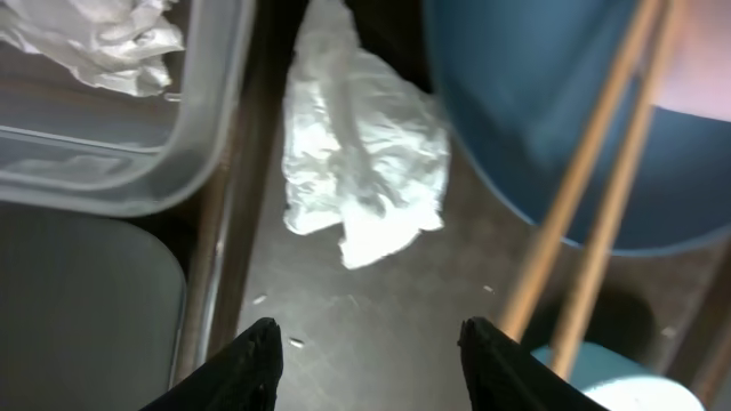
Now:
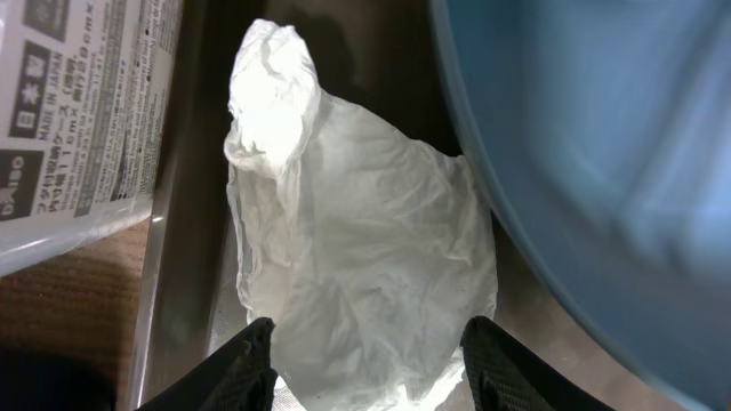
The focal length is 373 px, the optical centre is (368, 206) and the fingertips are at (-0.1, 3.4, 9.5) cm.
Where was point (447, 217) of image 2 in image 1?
[422, 130]
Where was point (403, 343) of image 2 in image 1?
[396, 200]
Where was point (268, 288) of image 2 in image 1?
[304, 168]
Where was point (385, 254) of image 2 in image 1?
[386, 148]
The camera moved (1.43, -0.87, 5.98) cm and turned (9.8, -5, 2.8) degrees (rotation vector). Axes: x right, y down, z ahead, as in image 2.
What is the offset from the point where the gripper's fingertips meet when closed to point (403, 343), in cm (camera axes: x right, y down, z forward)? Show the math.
In image 1: (396, 200)
Lens distortion: small
With the camera's turn undone = (396, 200) rotated by (-9.8, 5, -2.8) degrees = (431, 262)
Disparity in y = 262 - 343 = -81 px
Pixels from centre = 262 - 206 = 56 px
Depth = (focal length * move down - pixels from centre * move ahead) / disparity = (373 * (-0.87) - 56 * 5.98) / (-81) = (-324.51 - 334.88) / (-81) = -659.39 / (-81) = 8.1 cm
Right of the camera = (x - centre x) * depth / focal length = (403 - 368) * 8.1 / 373 = 0.8 cm
Down from the camera = (y - centre y) * depth / focal length = (343 - 206) * 8.1 / 373 = 3.0 cm
Offset = (right, down, depth) - fingertips = (0.8, 3.0, 8.1) - (-0.1, 3.4, 9.5) = (0.9, -0.4, -1.4) cm
Between the fingers? yes
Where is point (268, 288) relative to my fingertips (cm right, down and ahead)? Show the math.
In image 1: (304, 168)
Lens distortion: small
With the camera's turn undone = (304, 168) rotated by (-9.8, 5, -2.8) degrees = (337, 234)
Disparity in x = 337 - 268 = 69 px
Pixels from centre = 337 - 368 = -31 px
Depth = (focal length * move right - pixels from centre * move ahead) / disparity = (373 * 1.43 - (-31) * 5.98) / 69 = (533.39 - (-185.38)) / 69 = 718.77 / 69 = 10.4 cm
Right of the camera = (x - centre x) * depth / focal length = (268 - 368) * 10.4 / 373 = -2.8 cm
Down from the camera = (y - centre y) * depth / focal length = (288 - 206) * 10.4 / 373 = 2.3 cm
Offset = (right, down, depth) - fingertips = (-2.8, 2.3, 10.4) - (-0.1, 3.4, 9.5) = (-2.7, -1.1, 0.9) cm
Between the fingers? maybe
